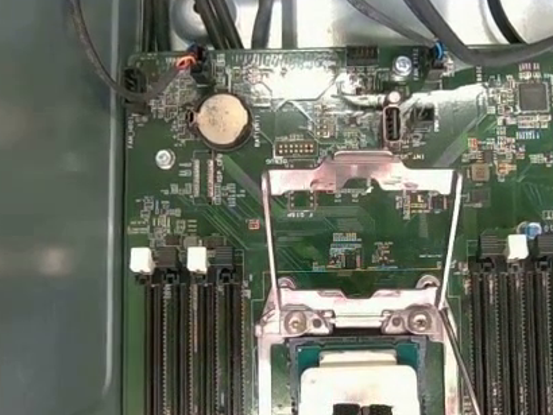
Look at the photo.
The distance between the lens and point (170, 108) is 8.7 inches.
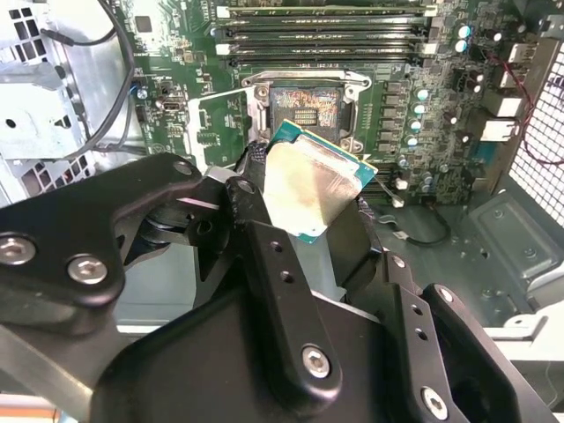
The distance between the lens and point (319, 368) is 2.4 inches.
